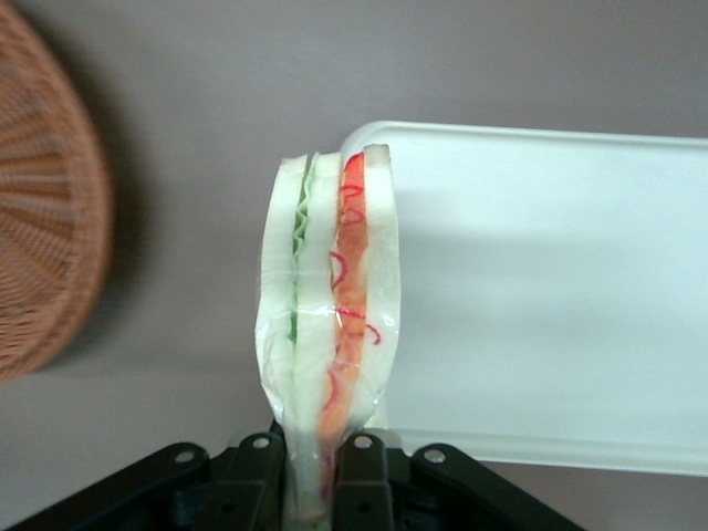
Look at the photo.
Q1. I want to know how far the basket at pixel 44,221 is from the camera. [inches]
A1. 12.3 inches

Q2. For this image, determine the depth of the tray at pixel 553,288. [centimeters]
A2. 32.5 centimeters

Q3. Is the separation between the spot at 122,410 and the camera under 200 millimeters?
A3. no

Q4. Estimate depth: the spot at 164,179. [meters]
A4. 0.316 meters

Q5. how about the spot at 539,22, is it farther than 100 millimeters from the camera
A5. yes

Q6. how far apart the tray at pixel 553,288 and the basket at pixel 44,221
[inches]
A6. 15.1 inches

